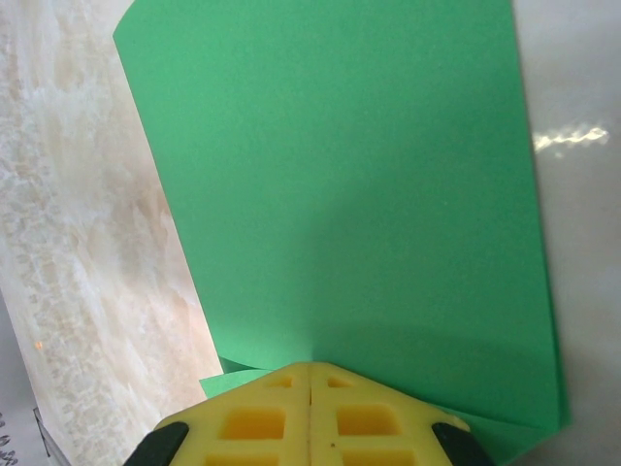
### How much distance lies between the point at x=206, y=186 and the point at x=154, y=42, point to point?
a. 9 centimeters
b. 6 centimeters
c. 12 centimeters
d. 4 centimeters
d.

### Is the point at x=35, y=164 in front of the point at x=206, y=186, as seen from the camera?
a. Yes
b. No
b.

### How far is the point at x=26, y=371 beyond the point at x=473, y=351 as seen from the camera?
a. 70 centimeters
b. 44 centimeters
b.

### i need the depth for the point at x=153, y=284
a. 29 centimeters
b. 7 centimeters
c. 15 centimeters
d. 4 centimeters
c.

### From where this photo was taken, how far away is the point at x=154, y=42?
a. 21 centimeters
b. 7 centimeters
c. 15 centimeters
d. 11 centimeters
d.

